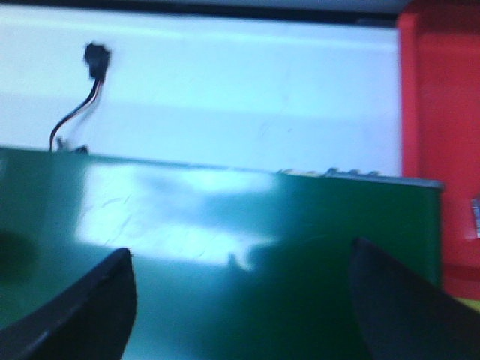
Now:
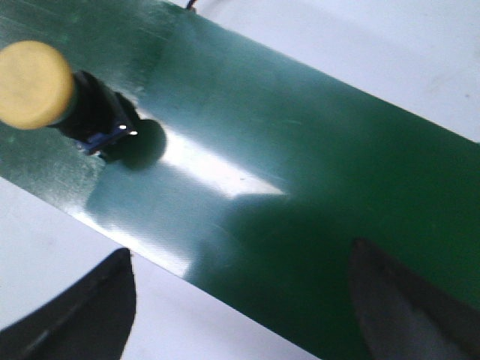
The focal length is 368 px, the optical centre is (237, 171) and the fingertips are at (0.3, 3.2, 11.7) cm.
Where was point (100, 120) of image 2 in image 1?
out of view
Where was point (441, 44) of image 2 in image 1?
[257, 98]
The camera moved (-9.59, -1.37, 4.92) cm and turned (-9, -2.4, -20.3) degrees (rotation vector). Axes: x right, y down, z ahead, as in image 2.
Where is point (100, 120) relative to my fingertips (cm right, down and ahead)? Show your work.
In image 1: out of view, so can't triangulate
Depth by eye ≈ 18.1 cm
Right of the camera = (x − centre x) × depth / focal length = (100 − 237) × 18.1 / 368 = -6.7 cm
Down from the camera = (y − centre y) × depth / focal length = (120 − 171) × 18.1 / 368 = -2.5 cm
From the fingertips = (right, down, depth) − fingertips = (-6.7, -2.5, 18.1) − (0.3, 3.2, 11.7) = (-7.0, -5.7, 6.4) cm
If I closed now, would that point be between the fingertips? no
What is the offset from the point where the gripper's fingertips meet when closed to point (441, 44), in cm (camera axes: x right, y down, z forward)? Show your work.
In image 1: (257, 98)
Lens distortion: small
Corrected for the turn = (257, 98) rotated by (9, 2.4, 20.3) degrees = (309, 51)
Disparity in x = 309 − 441 = -132 px
Pixels from centre = 309 − 237 = 72 px
Depth = (focal length × move right − pixels from centre × move ahead) / disparity = (368 × (-9.59) − 72 × 4.92) / (-132) = (-3529.12 − 354.24) / (-132) = -3883.36 / (-132) = 29.4 cm
Right of the camera ≈ 16.1 cm
Down from the camera ≈ -10.0 cm
From the fingertips = (right, down, depth) − fingertips = (16.1, -10.0, 29.4) − (0.3, 3.2, 11.7) = (15.8, -13.2, 17.7) cm
If I closed now, would that point be between the fingertips? no
